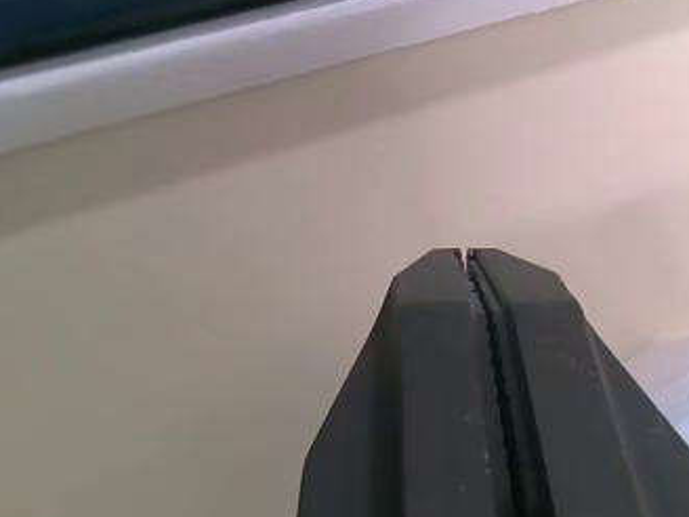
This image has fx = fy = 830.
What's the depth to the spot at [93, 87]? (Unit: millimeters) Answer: About 118 millimeters.
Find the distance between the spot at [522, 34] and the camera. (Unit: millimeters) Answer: 154 millimeters from the camera.
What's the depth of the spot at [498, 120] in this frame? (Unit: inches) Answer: It's 6.0 inches away.
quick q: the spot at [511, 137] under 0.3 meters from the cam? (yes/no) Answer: yes
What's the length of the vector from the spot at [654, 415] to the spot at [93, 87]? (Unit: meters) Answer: Roughly 0.087 meters in a straight line.
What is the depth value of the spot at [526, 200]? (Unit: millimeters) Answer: Around 150 millimeters.
